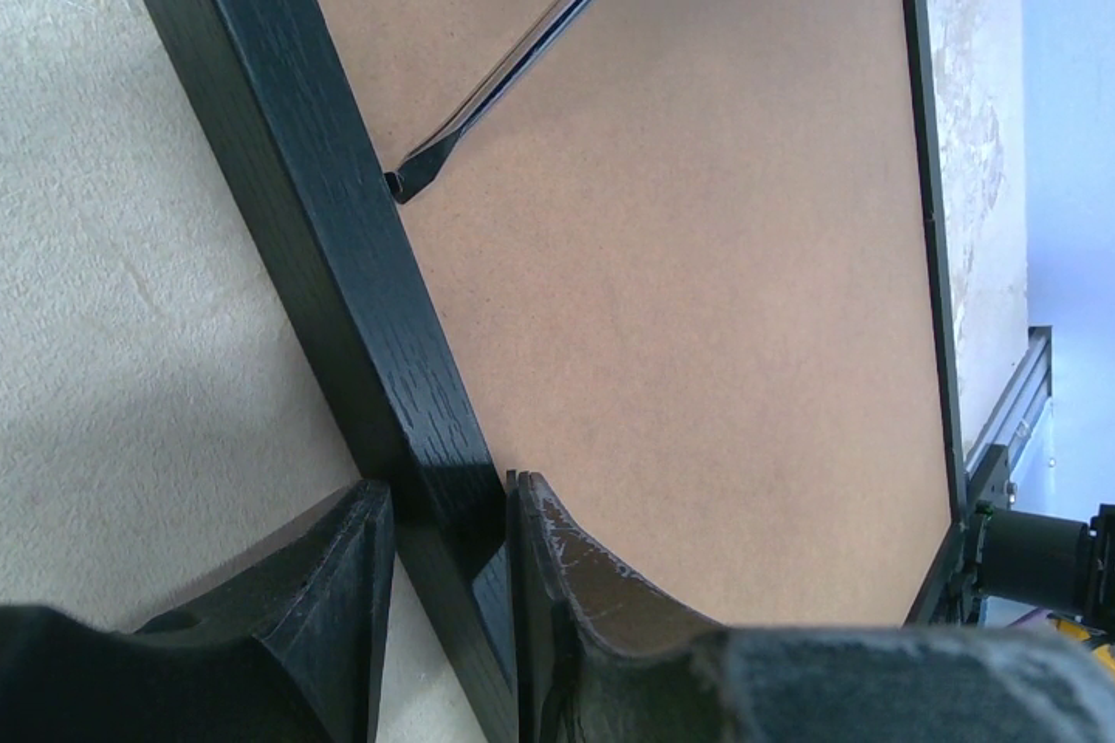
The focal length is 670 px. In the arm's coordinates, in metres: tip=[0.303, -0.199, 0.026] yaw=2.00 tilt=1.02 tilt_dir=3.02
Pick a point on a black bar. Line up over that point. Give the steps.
Black bar: pixel (253, 53)
Going straight down, the gripper lands at: (453, 490)
Gap right in the image ≈ -0.049 m
Gap up in the image ≈ 0.078 m
Image right, in the arm's axes = (cos(yaw), sin(yaw)) = (cos(2.00), sin(2.00)) = (-0.416, 0.909)
Image up, in the arm's axes = (-sin(yaw), cos(yaw)) = (-0.909, -0.416)
Move = gap right × image right + gap up × image up = -0.049 × (-0.416, 0.909) + 0.078 × (-0.909, -0.416) = (-0.051, -0.077) m
Goal = tip + move = (0.303, -0.199) + (-0.051, -0.077) = (0.252, -0.276) m
Length of the move = √((-0.051)² + (-0.077)²) = 0.092 m
Lined up already (within 0.02 m)? 0.092 ≥ 0.02, so no
